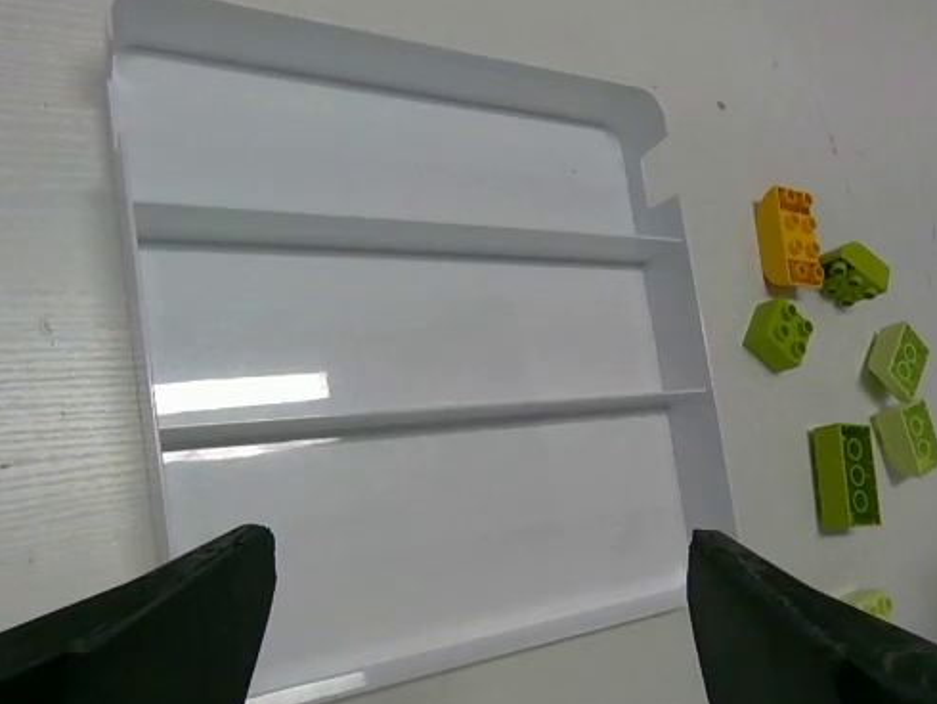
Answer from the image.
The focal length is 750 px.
To reach the small lime brick seen at (779, 330), which way would the white tray seen at (423, 347) need to slide across the image, right or left?
[A] right
[B] left
[A] right

Say the robot moves its gripper 59 cm forward in the direction it's pointing. Would the fingertips end up short of where they'd be level with the small lime brick seen at (779, 330)?
[A] Yes
[B] No
[B] No

